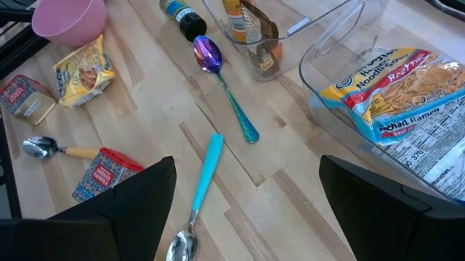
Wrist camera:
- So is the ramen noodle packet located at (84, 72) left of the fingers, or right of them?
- left
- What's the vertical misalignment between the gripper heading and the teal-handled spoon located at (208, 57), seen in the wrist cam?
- up 28 mm
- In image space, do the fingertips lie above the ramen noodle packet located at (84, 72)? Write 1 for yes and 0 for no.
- 0
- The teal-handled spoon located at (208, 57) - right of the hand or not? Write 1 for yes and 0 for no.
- 0
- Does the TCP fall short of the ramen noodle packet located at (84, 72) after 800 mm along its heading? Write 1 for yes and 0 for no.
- 0
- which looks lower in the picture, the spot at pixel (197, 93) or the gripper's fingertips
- the gripper's fingertips
